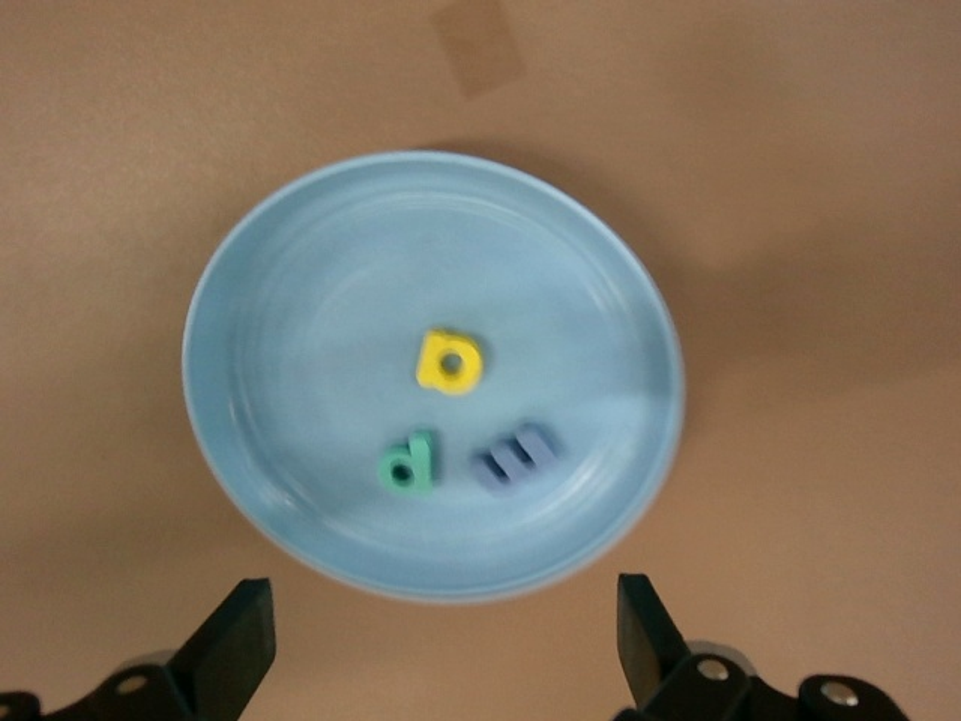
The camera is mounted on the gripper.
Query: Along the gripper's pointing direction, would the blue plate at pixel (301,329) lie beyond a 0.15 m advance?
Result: no
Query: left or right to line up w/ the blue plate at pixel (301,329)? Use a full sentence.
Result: Aligning the TCP with the blue plate at pixel (301,329) requires a shift to the left.
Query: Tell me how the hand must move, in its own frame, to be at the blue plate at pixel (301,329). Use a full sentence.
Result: You'd move 0.067 m to the left, 0.071 m up and 0.085 m forward.
